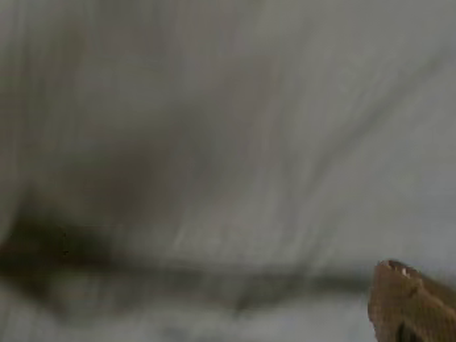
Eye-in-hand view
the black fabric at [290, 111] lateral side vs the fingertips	right
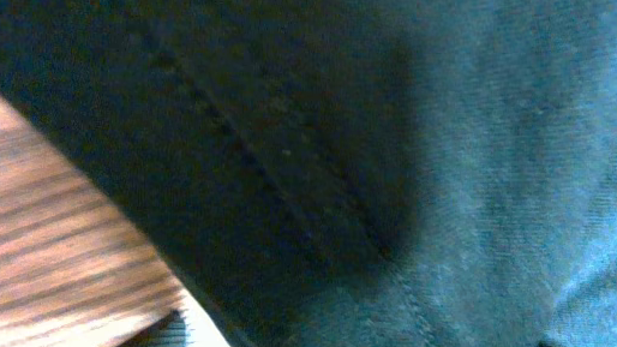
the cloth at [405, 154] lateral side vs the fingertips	right
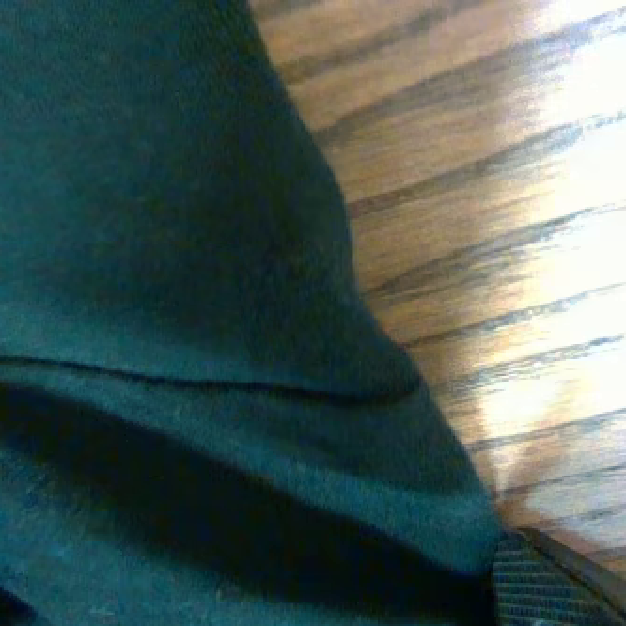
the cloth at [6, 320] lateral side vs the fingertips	left
